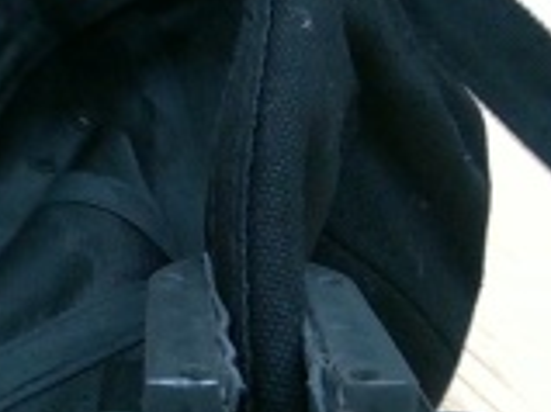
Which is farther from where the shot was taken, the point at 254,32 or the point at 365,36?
the point at 365,36

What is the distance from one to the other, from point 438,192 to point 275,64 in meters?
0.061

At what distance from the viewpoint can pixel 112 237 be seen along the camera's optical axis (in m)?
0.170

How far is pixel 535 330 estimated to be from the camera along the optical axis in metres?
0.212

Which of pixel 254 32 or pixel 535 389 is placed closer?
pixel 254 32

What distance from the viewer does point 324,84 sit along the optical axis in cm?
10.9

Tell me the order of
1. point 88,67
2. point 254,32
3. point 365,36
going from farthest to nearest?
1. point 88,67
2. point 365,36
3. point 254,32

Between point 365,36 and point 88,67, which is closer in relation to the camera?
point 365,36

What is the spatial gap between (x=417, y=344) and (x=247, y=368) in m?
0.072

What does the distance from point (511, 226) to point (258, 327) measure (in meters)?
0.167

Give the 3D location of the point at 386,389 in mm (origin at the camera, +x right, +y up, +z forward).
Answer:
(11, -19, 76)

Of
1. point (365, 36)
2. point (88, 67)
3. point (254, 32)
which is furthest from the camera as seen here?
point (88, 67)

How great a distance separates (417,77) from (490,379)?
95 mm

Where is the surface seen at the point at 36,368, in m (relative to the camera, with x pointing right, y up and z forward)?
(-0.046, -0.031, 0.138)

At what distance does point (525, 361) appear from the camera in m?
0.204

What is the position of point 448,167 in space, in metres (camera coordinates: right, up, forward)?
(0.032, 0.007, 0.148)

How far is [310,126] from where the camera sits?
103mm

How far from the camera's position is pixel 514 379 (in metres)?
0.199

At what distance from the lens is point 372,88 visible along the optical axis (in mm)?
133

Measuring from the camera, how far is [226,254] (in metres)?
0.096

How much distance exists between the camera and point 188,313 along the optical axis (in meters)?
0.092

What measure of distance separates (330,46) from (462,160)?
4.8cm

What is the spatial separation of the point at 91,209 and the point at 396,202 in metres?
0.071
